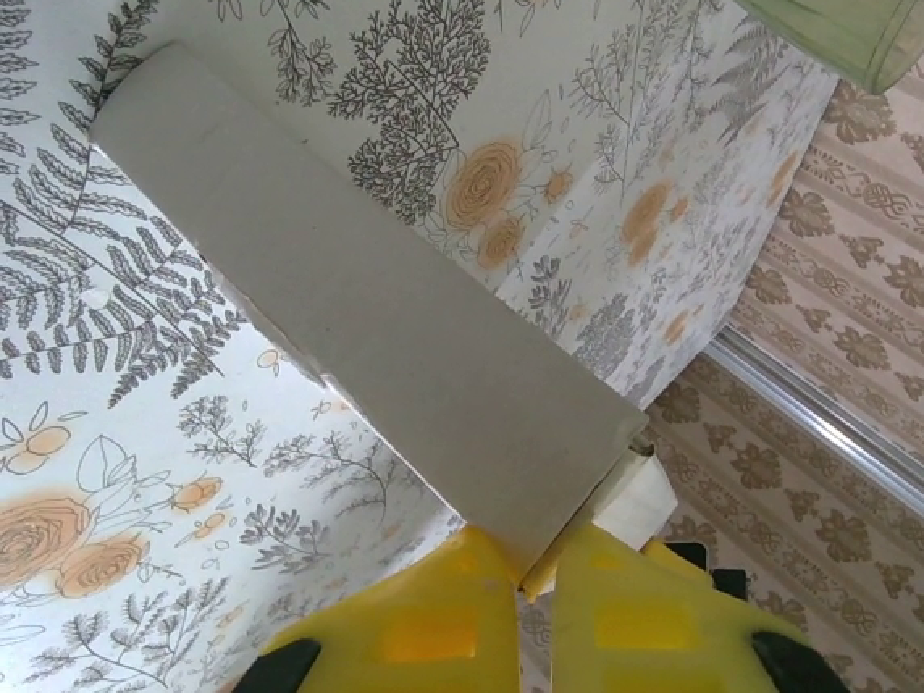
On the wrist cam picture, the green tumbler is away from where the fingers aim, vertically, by 80 millimeters up.
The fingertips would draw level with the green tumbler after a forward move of 163 millimeters.
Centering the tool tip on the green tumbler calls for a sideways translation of 110 millimeters to the right.
